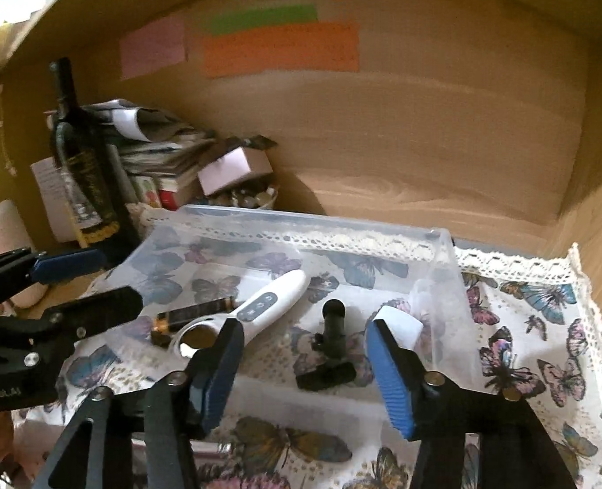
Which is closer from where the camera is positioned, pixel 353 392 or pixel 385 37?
pixel 353 392

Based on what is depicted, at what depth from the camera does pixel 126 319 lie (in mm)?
112

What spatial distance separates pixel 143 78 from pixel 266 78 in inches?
8.74

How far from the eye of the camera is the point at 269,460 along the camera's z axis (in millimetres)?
135

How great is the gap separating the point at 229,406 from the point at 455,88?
38.6 centimetres

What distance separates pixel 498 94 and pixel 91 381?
52.5 cm

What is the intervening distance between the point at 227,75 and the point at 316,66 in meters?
0.12

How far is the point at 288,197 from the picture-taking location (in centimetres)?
39.2

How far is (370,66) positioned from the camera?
0.26m

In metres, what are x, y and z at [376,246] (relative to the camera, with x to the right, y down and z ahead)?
(0.070, 0.001, 0.247)

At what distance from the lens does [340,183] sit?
36.1cm

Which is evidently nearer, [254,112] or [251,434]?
[251,434]

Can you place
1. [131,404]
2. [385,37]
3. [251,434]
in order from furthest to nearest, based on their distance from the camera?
[385,37] > [251,434] > [131,404]

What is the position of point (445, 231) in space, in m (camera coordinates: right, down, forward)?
(0.122, -0.012, 0.208)

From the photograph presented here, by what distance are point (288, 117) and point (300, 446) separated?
1.146ft

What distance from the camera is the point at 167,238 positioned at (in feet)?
0.79

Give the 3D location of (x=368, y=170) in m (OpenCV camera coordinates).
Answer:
(0.087, -0.096, 0.340)

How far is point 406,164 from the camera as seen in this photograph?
31.8 cm

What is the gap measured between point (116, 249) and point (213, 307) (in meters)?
0.18

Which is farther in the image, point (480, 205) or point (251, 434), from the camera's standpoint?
point (480, 205)

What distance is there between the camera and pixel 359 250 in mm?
259

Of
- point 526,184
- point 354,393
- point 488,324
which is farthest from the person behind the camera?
point 526,184

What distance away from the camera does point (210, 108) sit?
342 mm
